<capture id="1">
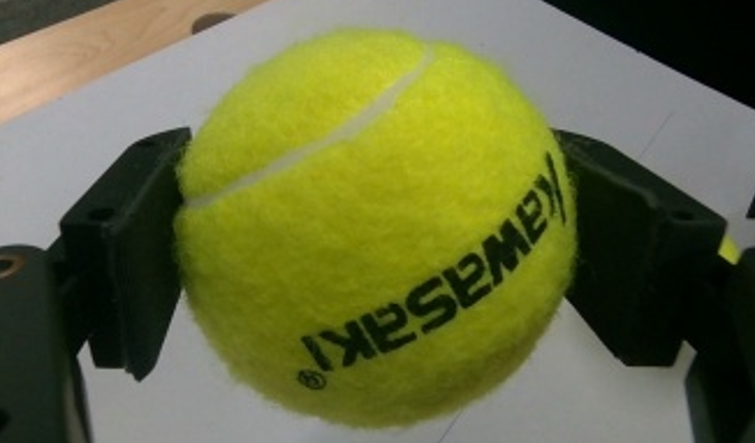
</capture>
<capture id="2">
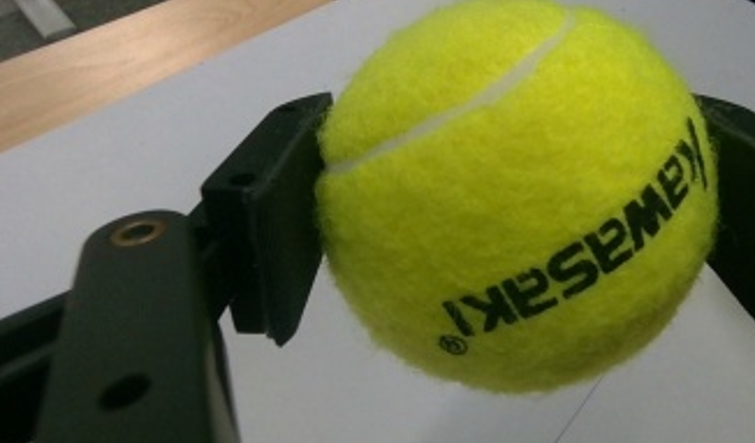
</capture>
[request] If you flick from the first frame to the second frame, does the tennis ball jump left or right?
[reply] right
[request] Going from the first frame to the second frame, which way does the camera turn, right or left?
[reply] left
